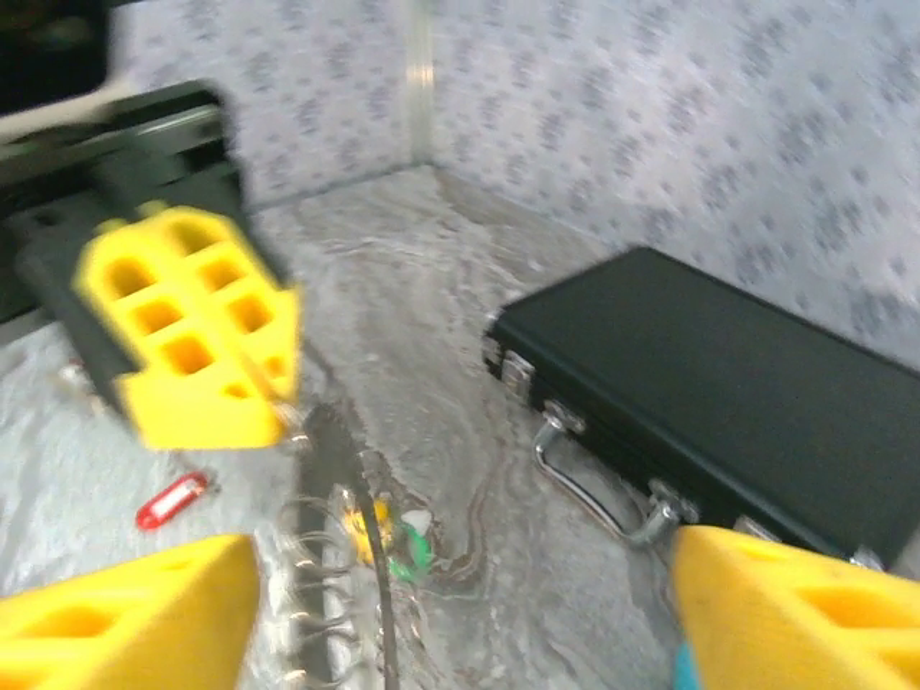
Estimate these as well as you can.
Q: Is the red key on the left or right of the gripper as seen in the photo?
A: left
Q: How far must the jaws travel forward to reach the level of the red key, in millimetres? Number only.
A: 219
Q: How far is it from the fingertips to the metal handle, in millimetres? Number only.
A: 286
